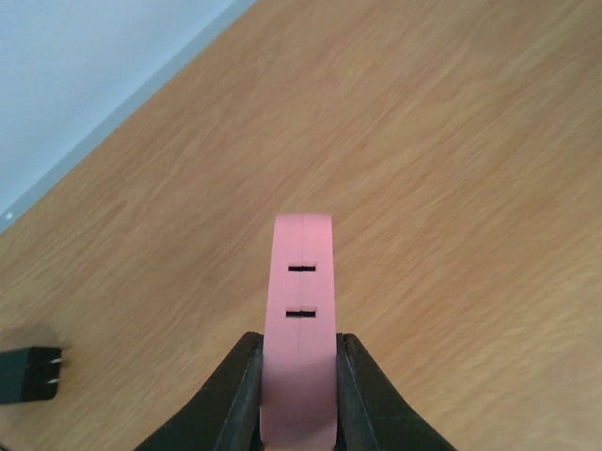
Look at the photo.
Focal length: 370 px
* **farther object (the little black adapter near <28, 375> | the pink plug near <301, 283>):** The little black adapter
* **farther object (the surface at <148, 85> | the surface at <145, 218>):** The surface at <148, 85>
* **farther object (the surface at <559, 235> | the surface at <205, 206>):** The surface at <205, 206>
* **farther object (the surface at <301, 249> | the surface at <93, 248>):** The surface at <93, 248>
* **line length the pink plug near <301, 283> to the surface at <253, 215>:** 16.8 centimetres
